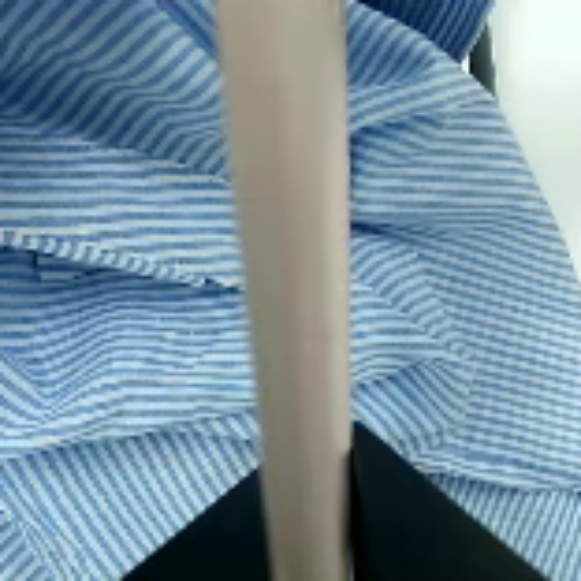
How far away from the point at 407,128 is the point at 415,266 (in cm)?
4.5

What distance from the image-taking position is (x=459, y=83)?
0.293 metres

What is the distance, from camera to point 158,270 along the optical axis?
26.5cm

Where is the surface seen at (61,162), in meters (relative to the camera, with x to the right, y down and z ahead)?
(-0.065, -0.037, 0.258)

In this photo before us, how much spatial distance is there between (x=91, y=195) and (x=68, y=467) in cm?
8.0

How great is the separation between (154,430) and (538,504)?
160 mm

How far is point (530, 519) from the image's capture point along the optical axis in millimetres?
341

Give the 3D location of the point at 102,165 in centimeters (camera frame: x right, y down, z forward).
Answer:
(-5.4, -3.6, 26.0)

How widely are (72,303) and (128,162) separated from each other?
45 mm

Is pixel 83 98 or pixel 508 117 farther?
pixel 508 117

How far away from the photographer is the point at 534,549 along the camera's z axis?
13.44 inches

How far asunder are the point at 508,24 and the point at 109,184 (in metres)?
0.187

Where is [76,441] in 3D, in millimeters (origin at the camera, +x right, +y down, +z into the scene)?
(-62, 44, 259)

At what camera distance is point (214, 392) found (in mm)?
270

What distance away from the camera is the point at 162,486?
0.900 ft

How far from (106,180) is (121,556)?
0.371ft

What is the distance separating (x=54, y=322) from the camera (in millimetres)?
262

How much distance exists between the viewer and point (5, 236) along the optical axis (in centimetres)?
25.0

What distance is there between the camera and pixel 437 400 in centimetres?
29.2
